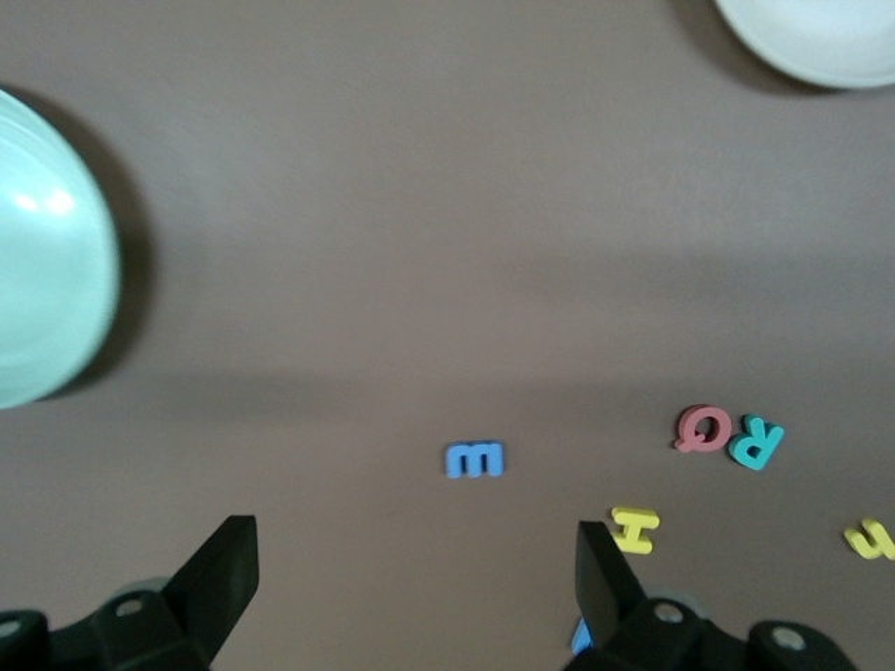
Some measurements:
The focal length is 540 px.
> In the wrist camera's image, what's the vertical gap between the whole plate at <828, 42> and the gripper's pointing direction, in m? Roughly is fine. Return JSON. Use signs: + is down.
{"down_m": -0.22}
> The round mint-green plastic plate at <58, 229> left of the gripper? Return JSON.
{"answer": true}
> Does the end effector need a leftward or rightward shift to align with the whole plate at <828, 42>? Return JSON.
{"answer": "right"}
